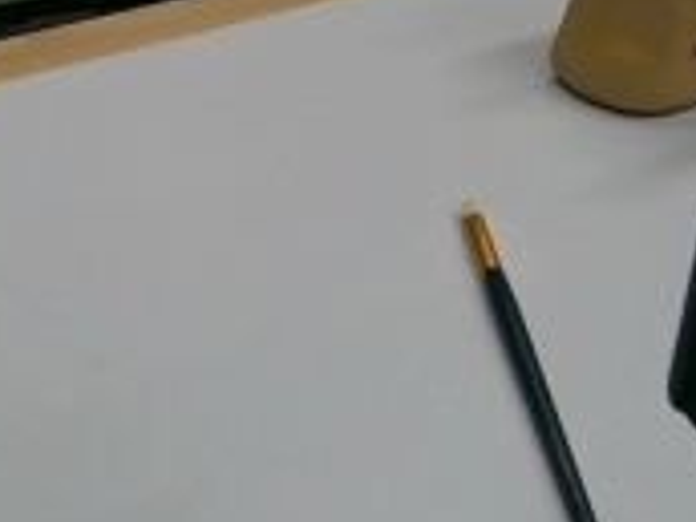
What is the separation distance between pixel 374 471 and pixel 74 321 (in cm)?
10.7

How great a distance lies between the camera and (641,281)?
33.3cm

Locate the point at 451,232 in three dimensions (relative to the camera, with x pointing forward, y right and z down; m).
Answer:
(0.346, 0.037, -0.011)

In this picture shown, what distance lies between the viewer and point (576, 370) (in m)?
0.292

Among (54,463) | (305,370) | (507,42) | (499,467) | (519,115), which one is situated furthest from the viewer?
(507,42)

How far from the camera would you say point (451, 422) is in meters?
0.268

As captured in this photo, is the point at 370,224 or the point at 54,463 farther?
the point at 370,224

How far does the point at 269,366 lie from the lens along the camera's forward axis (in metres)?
0.278

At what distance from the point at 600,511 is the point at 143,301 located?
14.8 centimetres

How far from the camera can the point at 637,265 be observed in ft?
1.114

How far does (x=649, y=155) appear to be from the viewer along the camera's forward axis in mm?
405

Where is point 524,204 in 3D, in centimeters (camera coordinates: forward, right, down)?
(36.6, 6.6, -2.3)

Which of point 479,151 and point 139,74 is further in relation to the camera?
point 139,74

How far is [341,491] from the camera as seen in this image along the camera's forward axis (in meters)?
0.243

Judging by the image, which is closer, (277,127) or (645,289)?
(645,289)

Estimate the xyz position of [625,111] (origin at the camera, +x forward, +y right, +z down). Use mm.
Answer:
(436, 124, -70)

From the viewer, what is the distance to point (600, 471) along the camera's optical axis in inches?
10.29

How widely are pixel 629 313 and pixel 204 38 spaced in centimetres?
27.1

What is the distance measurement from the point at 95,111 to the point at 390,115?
5.44 inches

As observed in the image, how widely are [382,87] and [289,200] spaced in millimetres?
116

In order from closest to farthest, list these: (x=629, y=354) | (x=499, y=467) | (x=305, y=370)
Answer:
(x=499, y=467) < (x=305, y=370) < (x=629, y=354)

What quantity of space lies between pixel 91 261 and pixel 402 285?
110mm

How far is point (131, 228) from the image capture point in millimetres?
326
